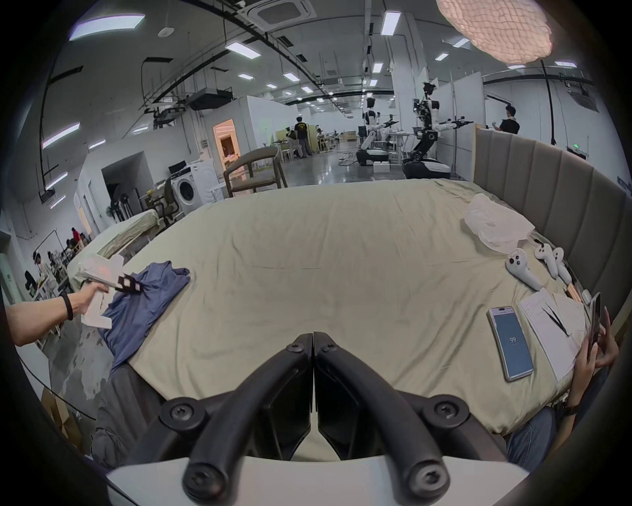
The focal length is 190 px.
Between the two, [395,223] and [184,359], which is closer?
[184,359]

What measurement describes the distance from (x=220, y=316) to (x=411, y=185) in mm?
1014

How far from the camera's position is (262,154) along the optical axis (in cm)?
192.3

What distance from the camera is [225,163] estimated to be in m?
6.85

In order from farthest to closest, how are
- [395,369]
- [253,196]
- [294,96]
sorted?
1. [294,96]
2. [253,196]
3. [395,369]

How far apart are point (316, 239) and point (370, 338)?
34.0cm

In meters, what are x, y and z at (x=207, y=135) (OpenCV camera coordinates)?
(-4.634, -5.032, 6.075)

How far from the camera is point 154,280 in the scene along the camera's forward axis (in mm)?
494

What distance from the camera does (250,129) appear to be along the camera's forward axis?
5792 mm

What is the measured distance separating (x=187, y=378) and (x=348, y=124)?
799.3 centimetres

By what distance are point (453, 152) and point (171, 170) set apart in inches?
346.96

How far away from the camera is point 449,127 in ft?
5.39

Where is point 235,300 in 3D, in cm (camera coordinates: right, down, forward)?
(-18.4, 10.7, 39.3)

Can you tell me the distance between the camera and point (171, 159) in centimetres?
538.7

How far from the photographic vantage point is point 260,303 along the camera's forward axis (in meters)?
0.38

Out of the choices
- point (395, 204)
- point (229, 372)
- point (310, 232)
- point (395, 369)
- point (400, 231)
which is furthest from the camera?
point (395, 204)

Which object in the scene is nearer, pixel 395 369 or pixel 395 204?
pixel 395 369

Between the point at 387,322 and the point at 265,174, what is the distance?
1.99m

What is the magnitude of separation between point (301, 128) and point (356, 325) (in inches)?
296.06

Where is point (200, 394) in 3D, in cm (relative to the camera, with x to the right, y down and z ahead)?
(-19.5, 23.8, 21.5)

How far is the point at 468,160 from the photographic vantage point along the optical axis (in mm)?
2072

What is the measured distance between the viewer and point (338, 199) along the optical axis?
0.82 meters

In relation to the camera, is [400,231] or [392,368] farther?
[400,231]
